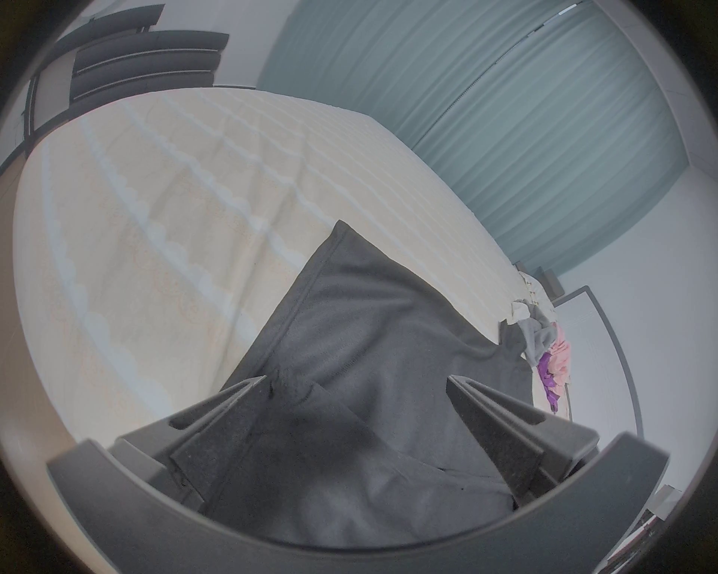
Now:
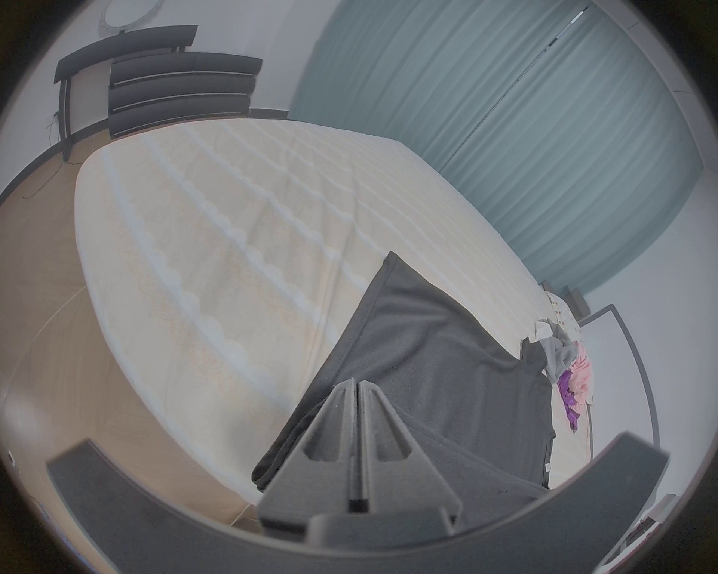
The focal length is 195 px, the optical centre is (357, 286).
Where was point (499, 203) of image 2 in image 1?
[472, 182]
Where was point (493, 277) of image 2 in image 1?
[467, 256]
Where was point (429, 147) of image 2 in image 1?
[402, 124]
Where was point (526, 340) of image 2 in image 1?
[504, 322]
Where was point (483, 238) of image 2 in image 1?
[456, 216]
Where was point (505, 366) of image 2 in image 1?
[483, 353]
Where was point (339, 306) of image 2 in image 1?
[261, 292]
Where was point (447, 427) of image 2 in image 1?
[415, 440]
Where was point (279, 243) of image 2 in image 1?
[190, 215]
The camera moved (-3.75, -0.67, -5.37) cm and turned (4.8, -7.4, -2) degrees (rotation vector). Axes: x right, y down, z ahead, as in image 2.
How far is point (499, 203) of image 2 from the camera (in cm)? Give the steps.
In image 1: (472, 182)
Lens distortion: too large to triangulate
Depth by eye ≈ 120.1 cm
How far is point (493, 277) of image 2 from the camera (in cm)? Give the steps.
In image 1: (467, 256)
Lens distortion: too large to triangulate
Depth by eye ≈ 50.8 cm
